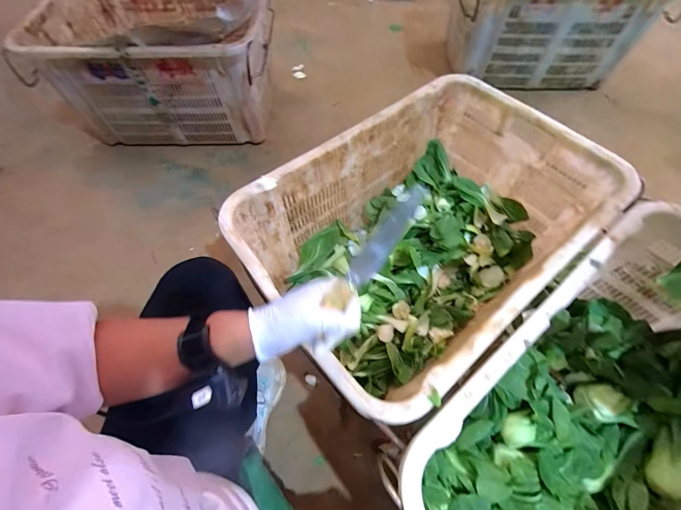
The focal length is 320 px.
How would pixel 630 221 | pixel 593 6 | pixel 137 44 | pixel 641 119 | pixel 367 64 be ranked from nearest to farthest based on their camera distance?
1. pixel 630 221
2. pixel 137 44
3. pixel 593 6
4. pixel 641 119
5. pixel 367 64

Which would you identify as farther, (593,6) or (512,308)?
(593,6)

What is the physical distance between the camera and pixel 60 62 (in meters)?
0.837

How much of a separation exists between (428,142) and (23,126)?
141.3 cm

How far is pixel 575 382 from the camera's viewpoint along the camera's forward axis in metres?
0.704

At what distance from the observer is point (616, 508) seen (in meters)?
0.593

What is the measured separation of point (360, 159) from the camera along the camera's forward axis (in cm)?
72.1

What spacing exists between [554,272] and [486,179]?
17.06 inches

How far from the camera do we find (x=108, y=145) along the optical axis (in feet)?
3.649

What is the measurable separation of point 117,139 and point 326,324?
3.841ft

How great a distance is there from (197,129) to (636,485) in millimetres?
1398

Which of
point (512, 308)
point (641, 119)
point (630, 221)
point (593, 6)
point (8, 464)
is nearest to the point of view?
point (8, 464)

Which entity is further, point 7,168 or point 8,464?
point 7,168

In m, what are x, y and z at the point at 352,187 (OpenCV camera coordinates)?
(0.030, -0.168, 0.791)

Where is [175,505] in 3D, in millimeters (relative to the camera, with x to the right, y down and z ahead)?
(-125, 191, 242)

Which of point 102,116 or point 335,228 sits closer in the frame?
point 335,228

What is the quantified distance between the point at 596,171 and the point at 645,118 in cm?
89.7

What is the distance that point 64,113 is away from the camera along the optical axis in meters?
1.047

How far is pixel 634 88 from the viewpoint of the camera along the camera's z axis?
1.182 metres

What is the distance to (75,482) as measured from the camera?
0.197 metres

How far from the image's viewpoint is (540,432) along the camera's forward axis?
58.4cm

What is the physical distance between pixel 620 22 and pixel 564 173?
0.791 meters

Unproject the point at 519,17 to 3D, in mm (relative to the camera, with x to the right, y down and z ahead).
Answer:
(587, -782, 1042)
